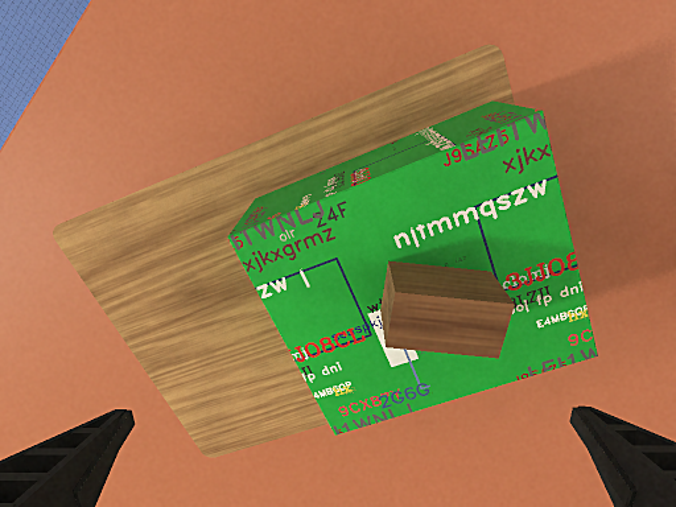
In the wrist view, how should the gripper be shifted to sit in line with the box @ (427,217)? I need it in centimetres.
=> right 3.9 centimeters, up 1.6 centimeters
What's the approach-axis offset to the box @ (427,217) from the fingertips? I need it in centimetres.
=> 11.9 centimeters
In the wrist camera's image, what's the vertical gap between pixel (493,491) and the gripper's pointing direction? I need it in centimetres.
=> down 26.3 centimeters
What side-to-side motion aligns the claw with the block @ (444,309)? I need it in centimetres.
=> right 4.3 centimeters
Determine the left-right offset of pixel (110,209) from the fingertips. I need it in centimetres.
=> left 15.9 centimeters
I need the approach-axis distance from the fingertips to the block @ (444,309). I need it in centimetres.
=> 8.6 centimeters
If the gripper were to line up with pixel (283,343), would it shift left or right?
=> left
